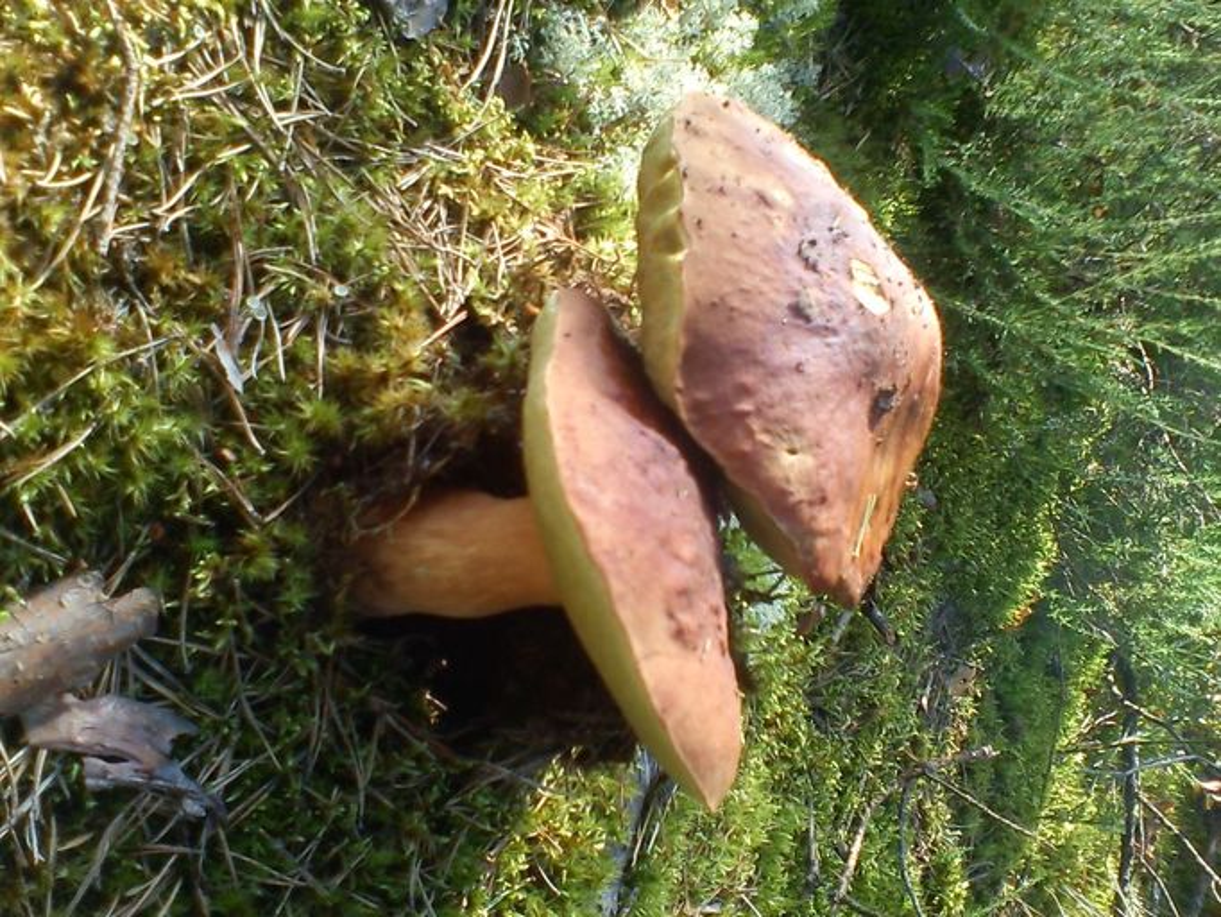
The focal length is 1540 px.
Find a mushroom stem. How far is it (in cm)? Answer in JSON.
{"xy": [455, 559], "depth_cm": 37.1}
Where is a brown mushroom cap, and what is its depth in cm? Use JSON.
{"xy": [632, 541], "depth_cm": 31.4}
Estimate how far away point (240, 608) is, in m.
0.36
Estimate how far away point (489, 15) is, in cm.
44.0
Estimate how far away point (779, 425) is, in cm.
34.4
